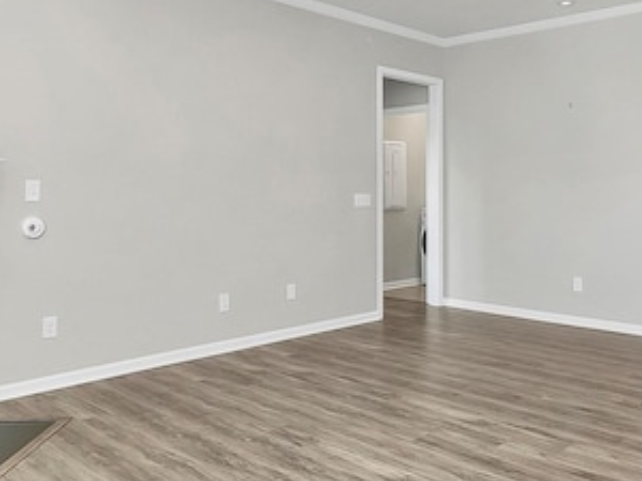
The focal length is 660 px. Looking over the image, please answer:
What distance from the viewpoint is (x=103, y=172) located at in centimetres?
439

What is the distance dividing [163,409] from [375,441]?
126cm

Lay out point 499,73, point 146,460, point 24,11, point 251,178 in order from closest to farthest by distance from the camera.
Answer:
point 146,460 < point 24,11 < point 251,178 < point 499,73

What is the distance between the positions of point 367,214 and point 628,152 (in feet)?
7.72

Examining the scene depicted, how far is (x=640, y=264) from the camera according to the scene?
17.6 feet

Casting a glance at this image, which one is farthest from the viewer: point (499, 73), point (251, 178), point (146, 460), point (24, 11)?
point (499, 73)

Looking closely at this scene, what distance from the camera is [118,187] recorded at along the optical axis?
14.6 feet

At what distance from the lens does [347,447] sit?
3.22 meters

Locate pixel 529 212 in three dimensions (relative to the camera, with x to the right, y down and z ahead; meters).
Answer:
(2.00, -0.27, 6.12)

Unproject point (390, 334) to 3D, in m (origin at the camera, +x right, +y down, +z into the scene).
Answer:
(0.61, 0.79, 5.63)

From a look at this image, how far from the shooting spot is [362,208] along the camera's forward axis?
6.02 meters

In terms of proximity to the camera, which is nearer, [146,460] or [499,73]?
[146,460]

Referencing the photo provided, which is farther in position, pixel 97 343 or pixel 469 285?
pixel 469 285

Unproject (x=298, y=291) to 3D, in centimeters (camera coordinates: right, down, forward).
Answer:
(-16, 41, 556)

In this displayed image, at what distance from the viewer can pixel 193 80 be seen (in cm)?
478

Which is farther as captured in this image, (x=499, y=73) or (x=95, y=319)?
(x=499, y=73)

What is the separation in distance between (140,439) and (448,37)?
4836mm

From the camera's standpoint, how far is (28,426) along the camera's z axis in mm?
3599

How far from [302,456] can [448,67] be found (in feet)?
15.5

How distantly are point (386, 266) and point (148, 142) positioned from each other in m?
4.34

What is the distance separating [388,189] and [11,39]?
5041 millimetres

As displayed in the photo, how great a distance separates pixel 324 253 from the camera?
572cm

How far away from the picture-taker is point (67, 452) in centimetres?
329
